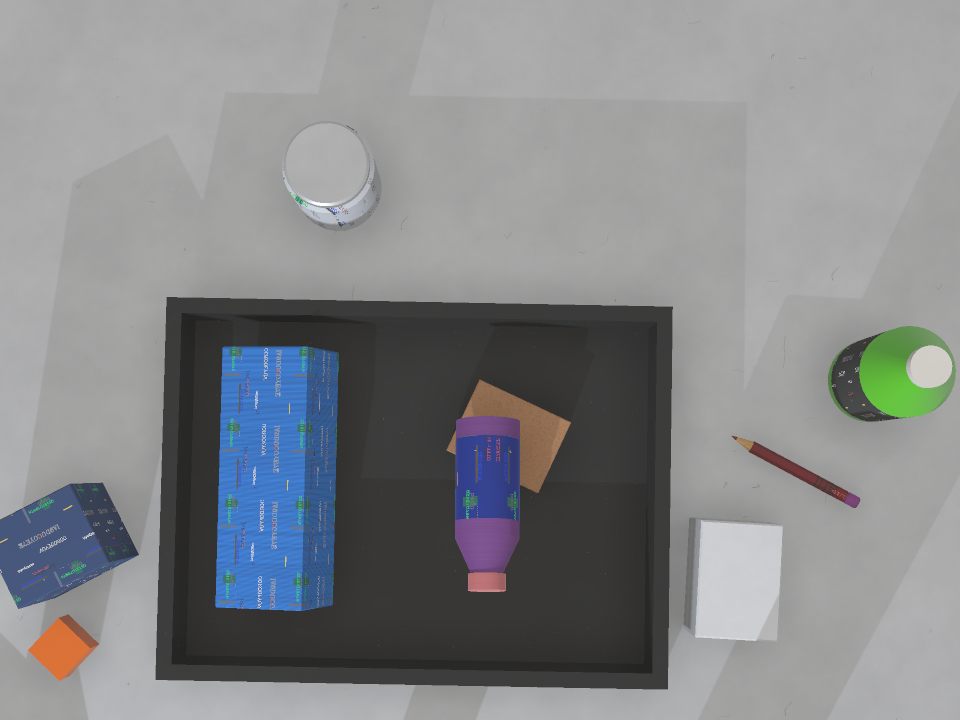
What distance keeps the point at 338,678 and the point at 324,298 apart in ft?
1.031

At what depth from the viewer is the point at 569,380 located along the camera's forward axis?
60.03 inches

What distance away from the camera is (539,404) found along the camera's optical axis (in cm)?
152.3

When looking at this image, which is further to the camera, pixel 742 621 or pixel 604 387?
pixel 604 387

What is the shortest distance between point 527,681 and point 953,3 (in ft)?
2.187

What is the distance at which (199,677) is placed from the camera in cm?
143.8

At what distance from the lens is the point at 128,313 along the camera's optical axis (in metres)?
1.531

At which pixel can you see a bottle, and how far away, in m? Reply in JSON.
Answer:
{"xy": [892, 375], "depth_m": 1.353}

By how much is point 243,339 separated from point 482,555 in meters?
0.277

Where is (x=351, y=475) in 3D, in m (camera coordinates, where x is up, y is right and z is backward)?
(-0.095, -0.106, -1.520)

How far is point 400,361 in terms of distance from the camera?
1.526 m

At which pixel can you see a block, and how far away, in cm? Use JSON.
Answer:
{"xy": [733, 579], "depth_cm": 143.4}

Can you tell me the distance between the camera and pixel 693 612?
1452mm

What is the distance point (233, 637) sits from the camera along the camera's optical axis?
1.512 m

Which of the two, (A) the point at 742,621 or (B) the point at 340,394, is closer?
(A) the point at 742,621

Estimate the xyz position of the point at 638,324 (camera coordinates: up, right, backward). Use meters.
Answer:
(0.029, 0.128, -1.485)

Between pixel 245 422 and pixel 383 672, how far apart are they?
22.4 cm

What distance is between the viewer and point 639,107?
5.058ft
